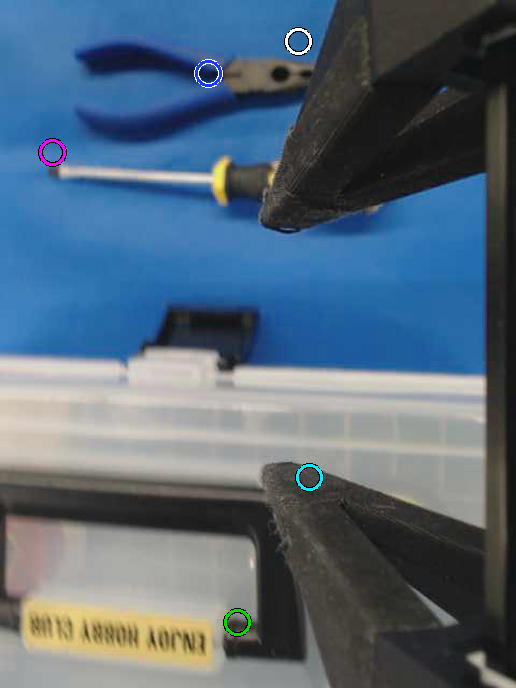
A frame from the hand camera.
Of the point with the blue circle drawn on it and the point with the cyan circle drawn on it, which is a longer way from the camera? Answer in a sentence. It would be the point with the blue circle drawn on it.
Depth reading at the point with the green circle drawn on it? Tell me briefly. Looks like 23.4 centimeters.
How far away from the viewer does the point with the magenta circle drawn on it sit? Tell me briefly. Somewhere near 38.8 centimeters.
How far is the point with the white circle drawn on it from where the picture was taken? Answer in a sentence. I'd estimate 36.6 centimeters.
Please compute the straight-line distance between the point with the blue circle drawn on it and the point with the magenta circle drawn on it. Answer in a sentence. I'd say 9.9 centimeters.
